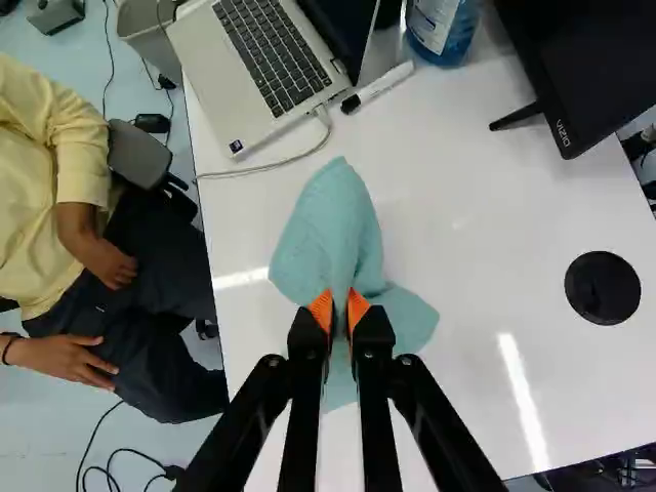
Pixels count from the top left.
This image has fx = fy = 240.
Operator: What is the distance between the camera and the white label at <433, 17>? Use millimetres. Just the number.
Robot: 303
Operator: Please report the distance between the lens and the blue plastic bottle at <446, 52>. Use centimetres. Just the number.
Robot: 33.2
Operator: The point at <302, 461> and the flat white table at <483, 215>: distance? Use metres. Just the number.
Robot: 0.334
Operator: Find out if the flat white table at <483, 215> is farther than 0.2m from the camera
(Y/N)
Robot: Y
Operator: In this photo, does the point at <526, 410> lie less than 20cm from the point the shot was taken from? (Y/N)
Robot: N
